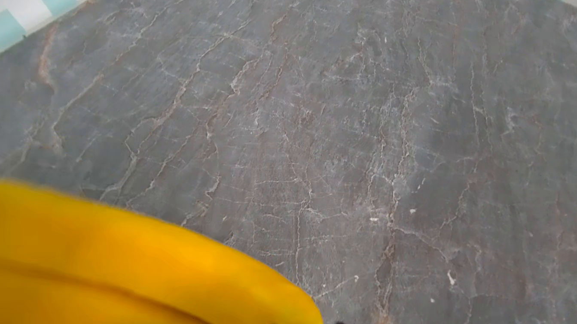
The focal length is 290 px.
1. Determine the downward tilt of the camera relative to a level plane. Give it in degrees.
58°
